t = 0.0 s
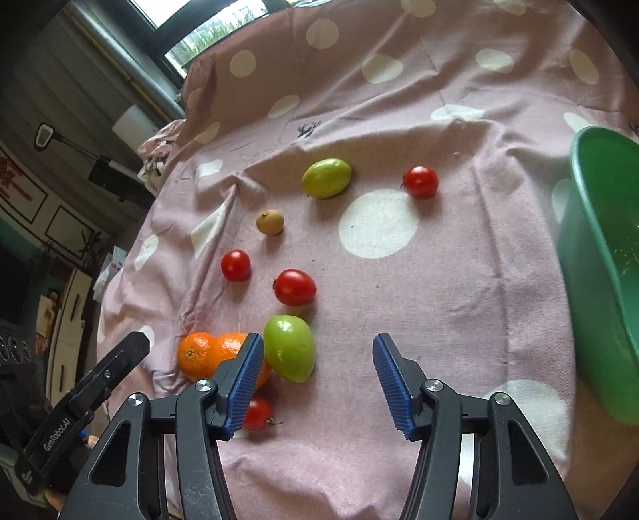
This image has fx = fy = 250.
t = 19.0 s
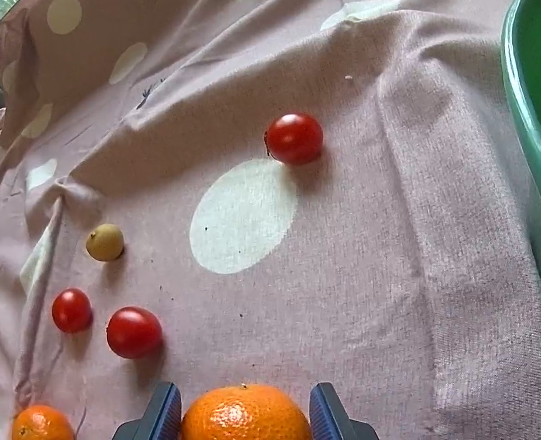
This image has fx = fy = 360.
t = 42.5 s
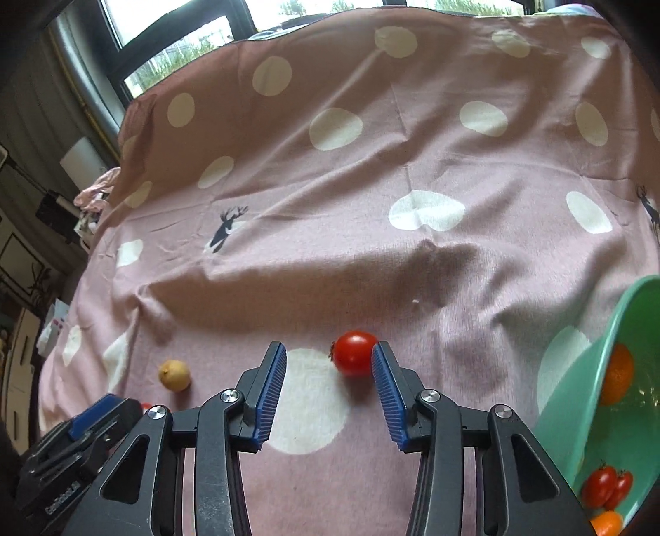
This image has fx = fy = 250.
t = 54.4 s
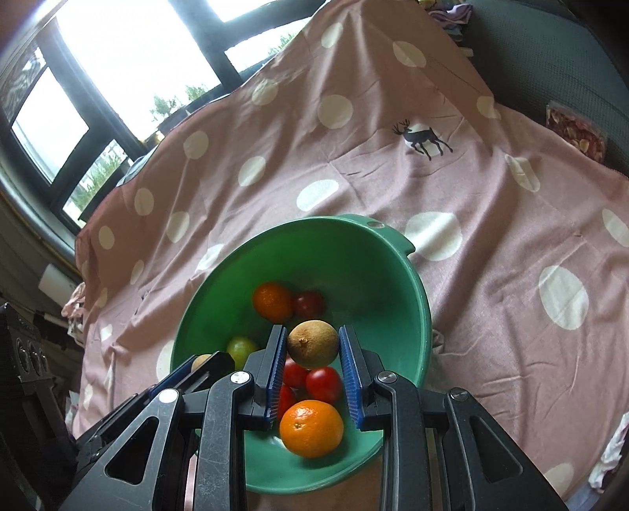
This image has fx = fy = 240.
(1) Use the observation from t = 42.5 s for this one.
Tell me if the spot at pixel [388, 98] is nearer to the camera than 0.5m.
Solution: yes
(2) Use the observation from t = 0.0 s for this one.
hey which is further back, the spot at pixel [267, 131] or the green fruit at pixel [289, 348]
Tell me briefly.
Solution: The spot at pixel [267, 131] is farther.
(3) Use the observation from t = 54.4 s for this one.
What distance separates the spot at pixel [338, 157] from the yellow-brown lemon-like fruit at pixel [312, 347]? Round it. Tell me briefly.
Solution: Estimated: 0.36m.
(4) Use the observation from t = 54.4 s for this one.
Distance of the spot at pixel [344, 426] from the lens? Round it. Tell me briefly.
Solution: Maybe 0.16m.
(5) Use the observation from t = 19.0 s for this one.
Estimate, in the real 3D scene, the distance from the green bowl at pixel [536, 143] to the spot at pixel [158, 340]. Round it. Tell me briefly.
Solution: I'd say 0.17m.
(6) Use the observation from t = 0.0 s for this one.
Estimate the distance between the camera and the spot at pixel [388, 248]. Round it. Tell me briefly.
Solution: Approximately 0.18m.
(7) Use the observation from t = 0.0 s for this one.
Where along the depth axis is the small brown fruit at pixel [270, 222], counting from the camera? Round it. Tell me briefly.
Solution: Roughly 0.22m from the viewpoint.
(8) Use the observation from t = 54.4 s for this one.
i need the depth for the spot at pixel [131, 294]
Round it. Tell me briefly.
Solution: 0.46m or so.
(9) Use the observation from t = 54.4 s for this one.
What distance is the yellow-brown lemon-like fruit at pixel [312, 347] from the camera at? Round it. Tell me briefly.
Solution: 0.11m from the camera.
